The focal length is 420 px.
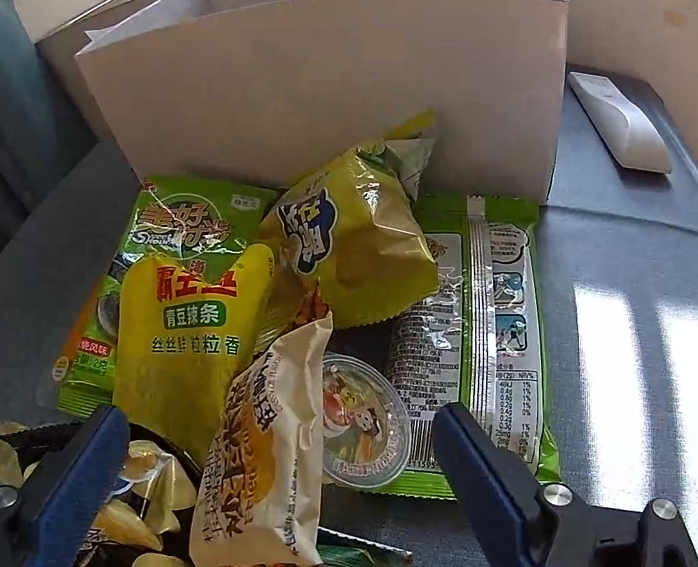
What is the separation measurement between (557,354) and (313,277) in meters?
0.11

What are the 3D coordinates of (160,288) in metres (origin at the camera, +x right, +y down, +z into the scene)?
(-0.075, 0.002, 0.157)

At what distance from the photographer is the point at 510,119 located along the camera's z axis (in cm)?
18.9

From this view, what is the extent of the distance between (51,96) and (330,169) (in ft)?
2.08

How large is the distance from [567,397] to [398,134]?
5.63 inches

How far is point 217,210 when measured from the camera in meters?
0.21

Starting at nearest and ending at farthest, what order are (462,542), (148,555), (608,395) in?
1. (148,555)
2. (462,542)
3. (608,395)

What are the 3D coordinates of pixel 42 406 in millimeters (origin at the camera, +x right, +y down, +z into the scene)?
(-160, 66, 174)

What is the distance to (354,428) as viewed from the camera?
129 millimetres

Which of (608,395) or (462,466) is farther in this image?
(608,395)

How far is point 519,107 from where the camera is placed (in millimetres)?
182

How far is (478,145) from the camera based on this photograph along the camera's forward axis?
8.09 inches

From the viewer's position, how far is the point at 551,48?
0.15 m

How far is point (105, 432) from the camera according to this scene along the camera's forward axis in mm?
87

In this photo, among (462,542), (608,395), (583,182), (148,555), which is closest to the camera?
(148,555)

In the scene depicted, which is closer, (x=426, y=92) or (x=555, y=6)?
(x=555, y=6)

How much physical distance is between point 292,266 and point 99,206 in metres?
0.21

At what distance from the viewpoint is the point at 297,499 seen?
0.08 m

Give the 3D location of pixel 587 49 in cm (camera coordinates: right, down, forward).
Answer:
(26.7, -24.5, 34.7)

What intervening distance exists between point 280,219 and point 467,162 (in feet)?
0.35

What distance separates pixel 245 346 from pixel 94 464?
0.234ft

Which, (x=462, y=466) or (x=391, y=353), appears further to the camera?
(x=391, y=353)

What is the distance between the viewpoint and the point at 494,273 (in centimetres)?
17.9
